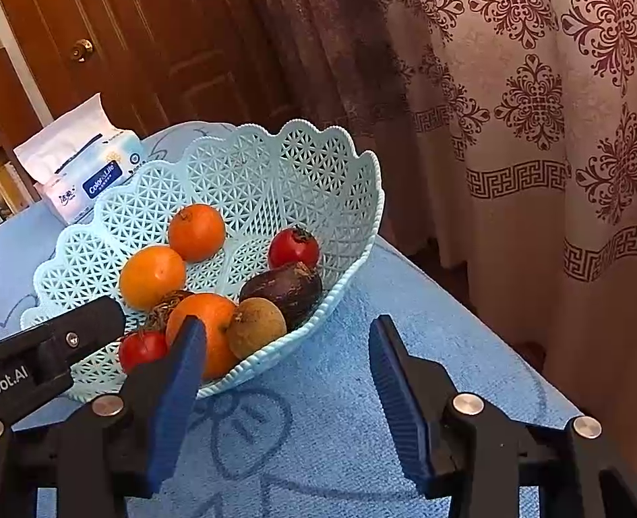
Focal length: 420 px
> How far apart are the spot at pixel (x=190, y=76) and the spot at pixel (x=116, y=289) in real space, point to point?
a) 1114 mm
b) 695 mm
a)
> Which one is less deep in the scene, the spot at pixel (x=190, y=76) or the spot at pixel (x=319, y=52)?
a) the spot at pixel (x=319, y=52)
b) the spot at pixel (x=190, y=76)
a)
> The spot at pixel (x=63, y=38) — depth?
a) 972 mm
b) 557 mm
a)
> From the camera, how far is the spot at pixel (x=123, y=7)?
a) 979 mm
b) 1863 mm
a)
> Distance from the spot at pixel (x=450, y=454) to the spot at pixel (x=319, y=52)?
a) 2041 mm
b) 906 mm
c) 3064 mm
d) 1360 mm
b)
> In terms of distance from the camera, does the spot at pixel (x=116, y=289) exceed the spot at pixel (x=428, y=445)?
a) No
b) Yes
b)
